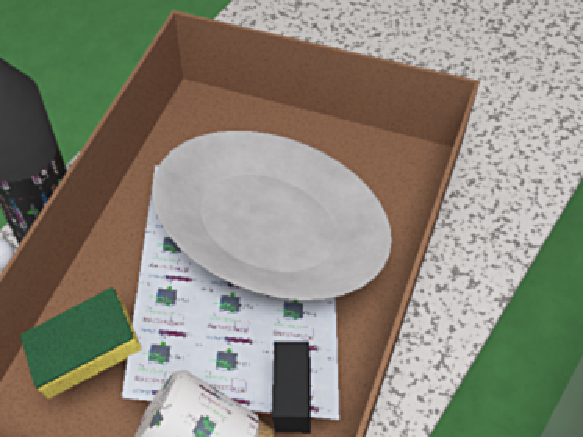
### Distance of the spot at column 332, row 264 from the lens (cm)?
85 cm.

### Depth reading at the spot at column 352, row 152 (cm)?
106 cm.

### Compute the depth of the sponge located at column 80, row 342 in camera coordinates. Report lengths in cm.
76 cm.

### Which is at less depth: the box located at column 291, row 387 or the spot at column 344, row 94?
The box located at column 291, row 387.

### Find the real distance, not the image one, between the box located at column 291, row 387 and the spot at column 344, row 94. Report lengths in cm.
46 cm.

### I'd like the distance from the camera to the bottle located at column 8, row 133. Report lengths in cm.
77 cm.

### what depth is the spot at column 333, row 17 at
Report lengths in cm.
121 cm.

### Is the spot at column 122, row 214 more in the foreground than the spot at column 546, row 301? (Y/N)
Y.

